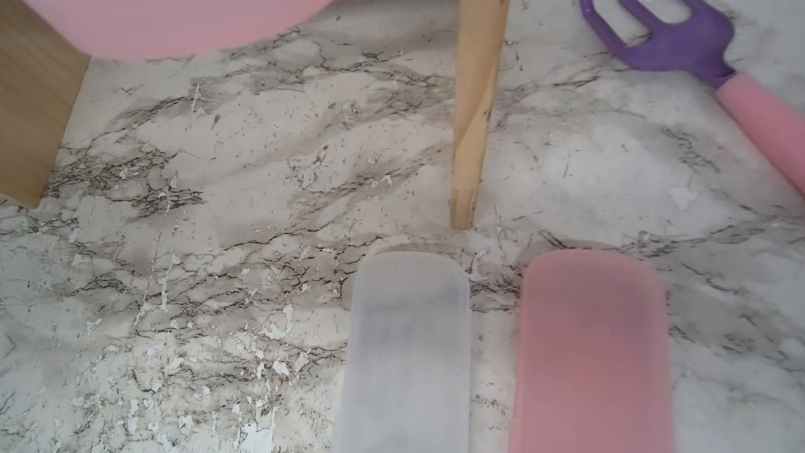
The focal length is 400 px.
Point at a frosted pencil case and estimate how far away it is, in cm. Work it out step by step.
Location: (402, 400)
Endpoints: (333, 435), (468, 442)
Size in pixels = √((468 - 333)² + (442 - 435)²) = 135 px
True size ≈ 8.2 cm
Distance = focal length · true size / size in pixels = 400 · 8.2 / 135 = 24.3 cm
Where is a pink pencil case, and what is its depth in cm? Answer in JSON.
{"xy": [593, 350], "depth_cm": 23.6}
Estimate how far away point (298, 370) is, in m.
0.276
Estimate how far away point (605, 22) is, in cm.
29.1
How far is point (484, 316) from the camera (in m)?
0.260
